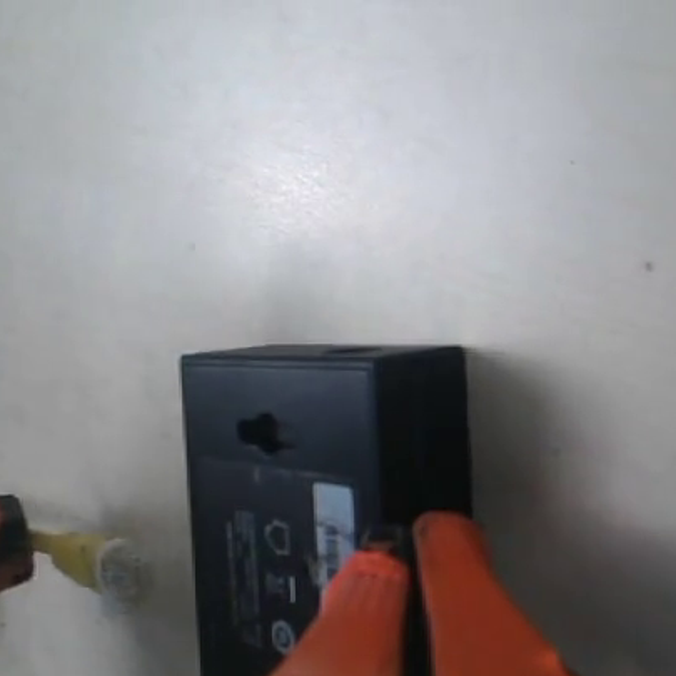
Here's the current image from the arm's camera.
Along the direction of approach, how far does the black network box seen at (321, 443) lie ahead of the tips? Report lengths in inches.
0.5 in

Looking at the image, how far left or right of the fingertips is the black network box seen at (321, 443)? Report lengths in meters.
0.014 m to the left

